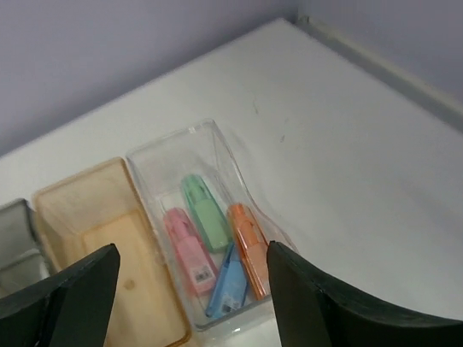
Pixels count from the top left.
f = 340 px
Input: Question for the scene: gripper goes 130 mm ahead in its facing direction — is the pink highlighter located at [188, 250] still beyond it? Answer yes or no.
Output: no
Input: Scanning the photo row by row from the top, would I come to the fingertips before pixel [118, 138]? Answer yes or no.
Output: no
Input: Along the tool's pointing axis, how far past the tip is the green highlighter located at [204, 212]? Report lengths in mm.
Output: around 108 mm
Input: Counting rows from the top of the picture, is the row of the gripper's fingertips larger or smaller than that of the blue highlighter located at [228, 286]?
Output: smaller
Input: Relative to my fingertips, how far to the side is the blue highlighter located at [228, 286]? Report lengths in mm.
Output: 23 mm to the right
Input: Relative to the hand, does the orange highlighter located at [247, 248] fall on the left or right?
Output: right
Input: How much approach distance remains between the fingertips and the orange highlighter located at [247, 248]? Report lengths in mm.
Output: around 58 mm
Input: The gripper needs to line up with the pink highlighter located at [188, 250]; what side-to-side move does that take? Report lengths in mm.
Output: 7 mm to the left
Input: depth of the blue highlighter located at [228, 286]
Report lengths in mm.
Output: around 250 mm
